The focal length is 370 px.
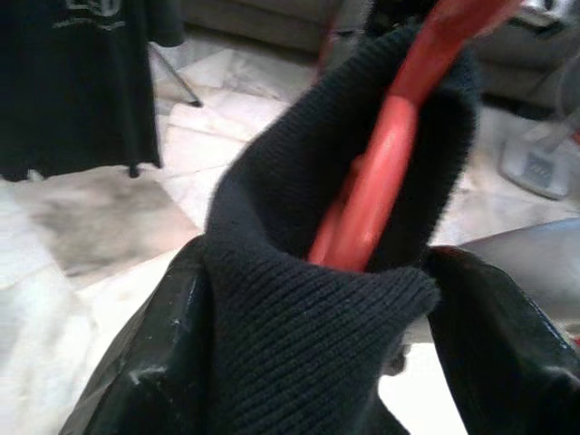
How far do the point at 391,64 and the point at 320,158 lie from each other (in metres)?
0.024

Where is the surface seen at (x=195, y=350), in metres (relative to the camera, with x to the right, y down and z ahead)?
(-0.016, 0.022, 0.061)

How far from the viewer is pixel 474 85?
2.75 inches

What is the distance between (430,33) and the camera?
0.068m

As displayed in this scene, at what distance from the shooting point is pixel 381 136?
0.072m

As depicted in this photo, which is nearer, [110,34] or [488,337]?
[488,337]

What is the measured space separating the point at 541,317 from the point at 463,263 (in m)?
0.018

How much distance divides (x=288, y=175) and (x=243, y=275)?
0.095 ft

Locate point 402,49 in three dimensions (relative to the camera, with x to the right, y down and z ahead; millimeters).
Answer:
(23, -35, 75)

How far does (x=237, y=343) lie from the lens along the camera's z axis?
0.060m

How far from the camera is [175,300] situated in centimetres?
6.4

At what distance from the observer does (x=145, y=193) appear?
1.003 metres

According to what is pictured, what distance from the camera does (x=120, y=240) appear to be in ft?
2.997

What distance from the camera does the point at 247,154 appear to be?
87 millimetres

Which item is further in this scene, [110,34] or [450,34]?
[110,34]

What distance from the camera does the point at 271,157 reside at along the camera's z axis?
8.1 centimetres

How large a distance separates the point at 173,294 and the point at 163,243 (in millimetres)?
915

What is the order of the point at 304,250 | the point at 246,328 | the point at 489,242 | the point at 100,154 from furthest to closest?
the point at 100,154 → the point at 489,242 → the point at 304,250 → the point at 246,328

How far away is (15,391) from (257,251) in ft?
2.955

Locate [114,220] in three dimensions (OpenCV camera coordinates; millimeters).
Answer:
(-459, 2, 942)

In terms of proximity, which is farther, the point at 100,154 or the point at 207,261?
the point at 100,154

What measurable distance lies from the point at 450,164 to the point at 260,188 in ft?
0.132

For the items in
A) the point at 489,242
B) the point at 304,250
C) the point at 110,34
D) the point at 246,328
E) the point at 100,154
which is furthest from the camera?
the point at 100,154
